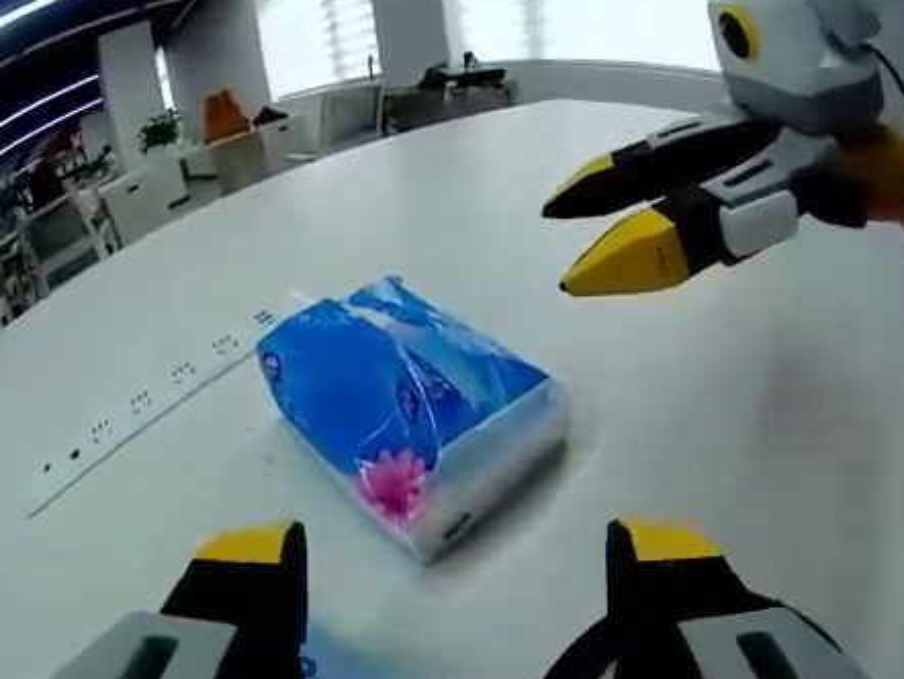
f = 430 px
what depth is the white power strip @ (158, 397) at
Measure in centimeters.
26.0 centimeters
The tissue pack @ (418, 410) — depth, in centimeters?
16.3 centimeters
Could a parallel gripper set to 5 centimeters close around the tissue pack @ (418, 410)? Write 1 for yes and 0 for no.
0
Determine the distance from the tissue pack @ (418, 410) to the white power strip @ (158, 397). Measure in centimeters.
23.7 centimeters
